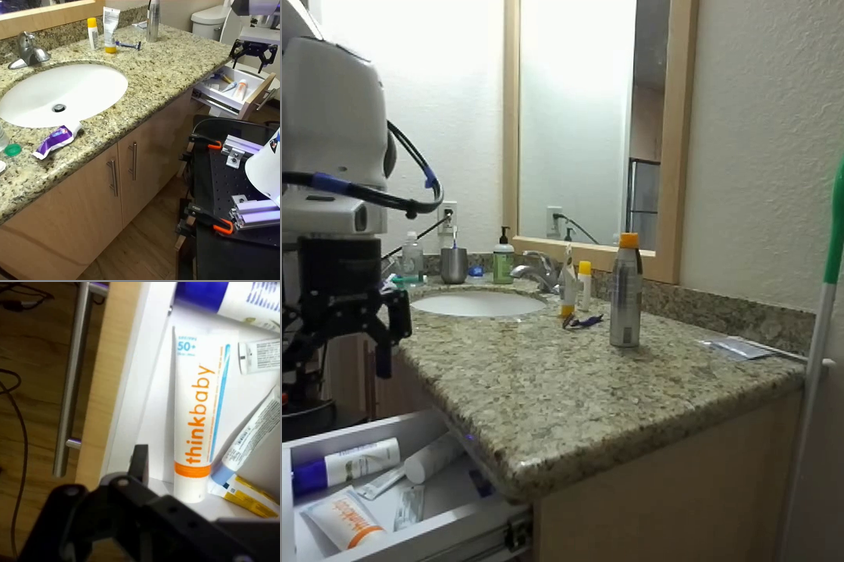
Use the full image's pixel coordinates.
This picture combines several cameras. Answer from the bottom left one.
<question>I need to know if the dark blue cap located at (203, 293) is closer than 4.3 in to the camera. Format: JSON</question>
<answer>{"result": false}</answer>
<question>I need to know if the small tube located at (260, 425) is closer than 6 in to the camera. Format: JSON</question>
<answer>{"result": false}</answer>
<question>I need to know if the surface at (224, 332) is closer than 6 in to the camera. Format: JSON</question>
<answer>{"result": false}</answer>
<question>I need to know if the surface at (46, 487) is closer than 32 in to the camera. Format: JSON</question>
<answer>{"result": false}</answer>
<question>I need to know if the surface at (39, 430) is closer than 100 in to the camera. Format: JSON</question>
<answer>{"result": true}</answer>
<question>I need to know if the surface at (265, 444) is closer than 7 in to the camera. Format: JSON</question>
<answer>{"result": false}</answer>
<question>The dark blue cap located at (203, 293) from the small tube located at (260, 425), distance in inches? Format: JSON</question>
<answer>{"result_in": 5.3}</answer>
